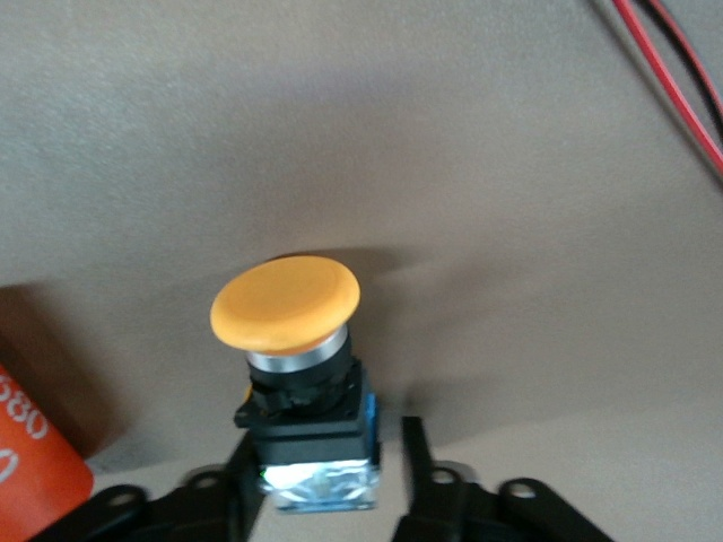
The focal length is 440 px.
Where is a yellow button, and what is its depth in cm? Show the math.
Location: (289, 302)
Edges: (212, 305), (357, 305)
Size in the image = 357 - 212 = 145 px
True size ≈ 3.6 cm
Distance = focal length × true size / size in the image = 440 × 3.6 / 145 = 10.9 cm
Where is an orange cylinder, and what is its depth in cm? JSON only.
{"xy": [46, 479], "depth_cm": 14.2}
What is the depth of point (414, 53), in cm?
10.6
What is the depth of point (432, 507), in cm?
10.0
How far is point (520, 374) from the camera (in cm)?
14.7
